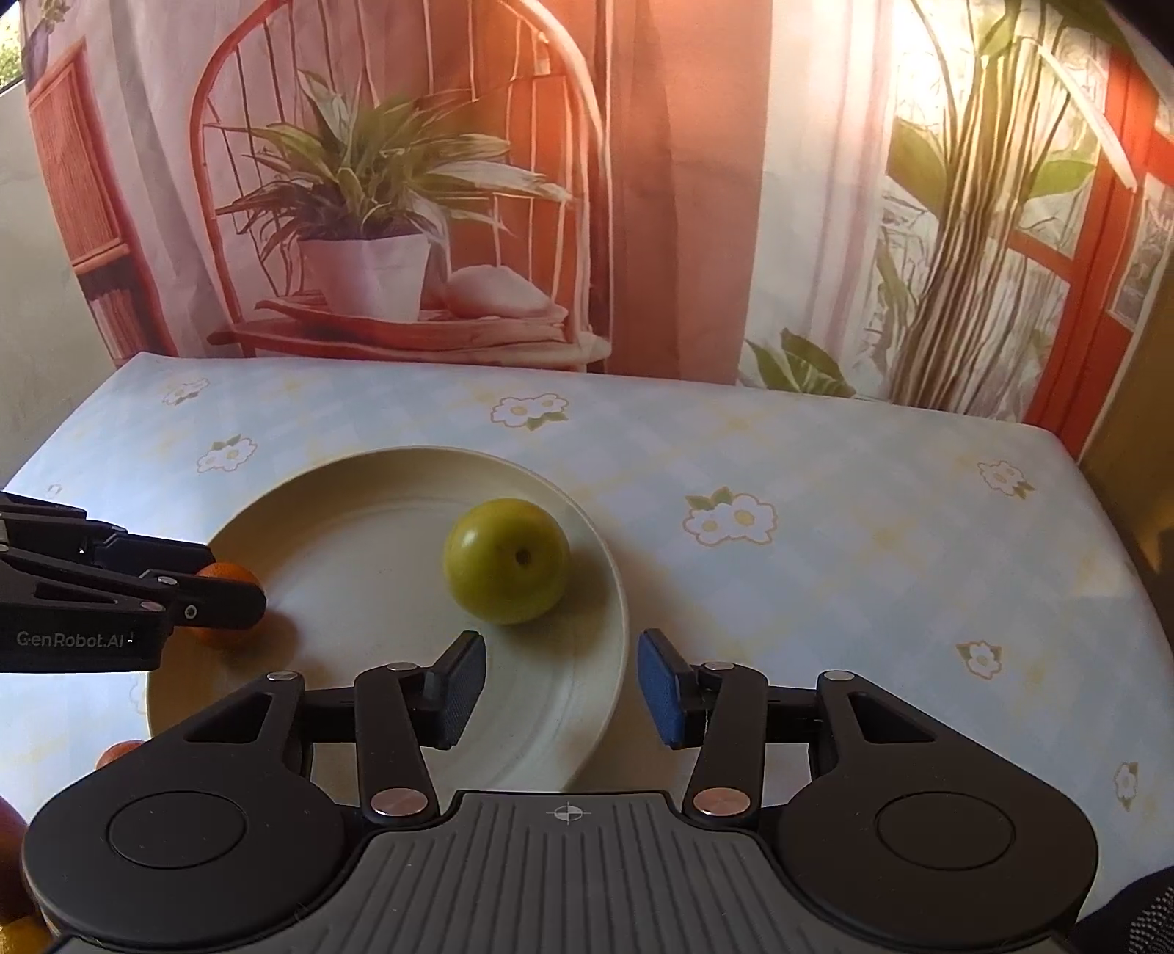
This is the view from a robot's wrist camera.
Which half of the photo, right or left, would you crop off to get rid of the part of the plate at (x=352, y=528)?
left
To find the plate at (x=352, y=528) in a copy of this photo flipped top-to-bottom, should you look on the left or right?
left
